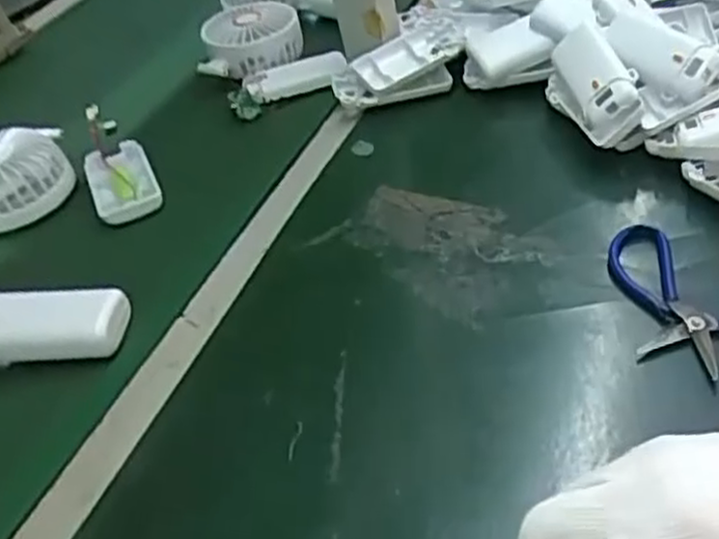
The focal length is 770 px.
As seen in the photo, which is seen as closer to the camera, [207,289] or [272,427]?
[272,427]

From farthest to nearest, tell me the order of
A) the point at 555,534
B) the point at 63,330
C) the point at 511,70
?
the point at 511,70 > the point at 63,330 > the point at 555,534

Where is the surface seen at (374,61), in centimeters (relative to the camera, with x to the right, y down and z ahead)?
(1.5, -16.6, 61.8)

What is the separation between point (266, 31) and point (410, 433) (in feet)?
1.369

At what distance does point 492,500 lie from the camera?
0.372m

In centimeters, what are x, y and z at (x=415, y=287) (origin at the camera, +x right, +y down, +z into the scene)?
(3.6, 1.1, 47.9)

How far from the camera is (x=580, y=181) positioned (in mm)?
547

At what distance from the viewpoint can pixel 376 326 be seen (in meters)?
0.460

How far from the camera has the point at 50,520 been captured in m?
0.413

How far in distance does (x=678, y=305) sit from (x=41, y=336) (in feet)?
1.227

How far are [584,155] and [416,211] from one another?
13.2cm

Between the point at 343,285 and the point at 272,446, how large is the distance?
0.365 ft

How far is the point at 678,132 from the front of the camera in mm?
513

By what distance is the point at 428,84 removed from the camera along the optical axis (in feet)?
2.035

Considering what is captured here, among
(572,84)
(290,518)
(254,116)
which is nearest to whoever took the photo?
(290,518)

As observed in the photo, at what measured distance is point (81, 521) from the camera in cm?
40.8

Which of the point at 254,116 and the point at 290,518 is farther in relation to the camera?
the point at 254,116

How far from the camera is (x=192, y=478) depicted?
1.338ft

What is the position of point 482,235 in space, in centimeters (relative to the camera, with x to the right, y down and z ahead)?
(8.2, -2.2, 50.4)

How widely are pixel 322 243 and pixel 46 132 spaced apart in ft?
0.875

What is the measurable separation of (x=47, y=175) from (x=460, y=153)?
1.007ft

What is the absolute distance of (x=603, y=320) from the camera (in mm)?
434

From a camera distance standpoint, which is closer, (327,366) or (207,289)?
(327,366)
